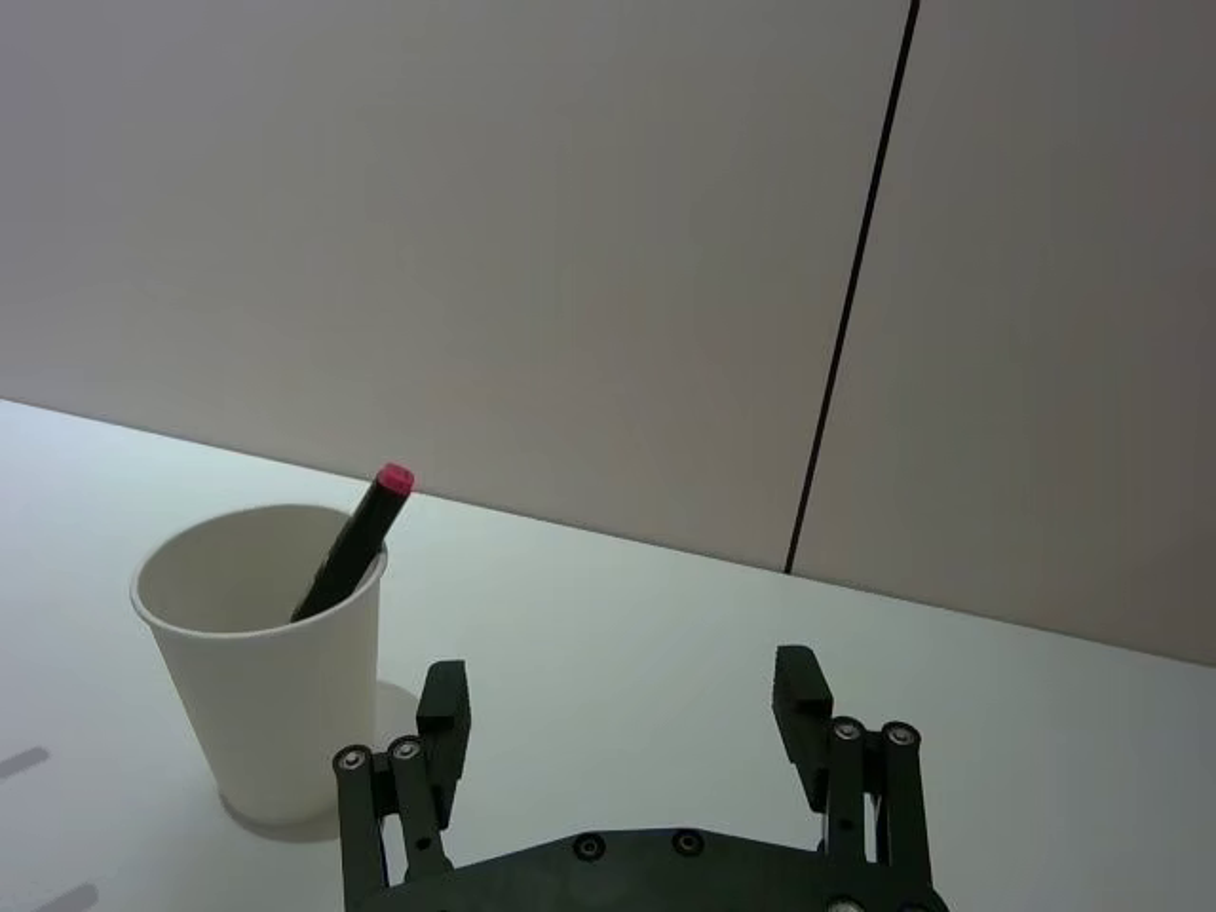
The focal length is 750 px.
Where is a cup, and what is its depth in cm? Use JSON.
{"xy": [276, 692], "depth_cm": 26.4}
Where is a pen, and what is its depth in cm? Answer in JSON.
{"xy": [361, 540], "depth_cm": 28.6}
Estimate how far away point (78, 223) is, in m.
0.523
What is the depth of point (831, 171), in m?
0.384
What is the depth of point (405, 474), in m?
0.286
